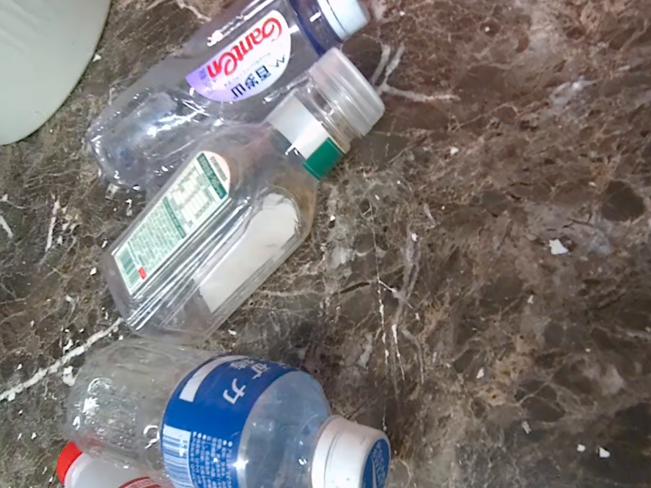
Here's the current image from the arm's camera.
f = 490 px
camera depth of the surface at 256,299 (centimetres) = 28.5
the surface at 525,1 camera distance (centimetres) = 24.3
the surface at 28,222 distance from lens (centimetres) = 42.3
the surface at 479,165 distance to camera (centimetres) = 23.6
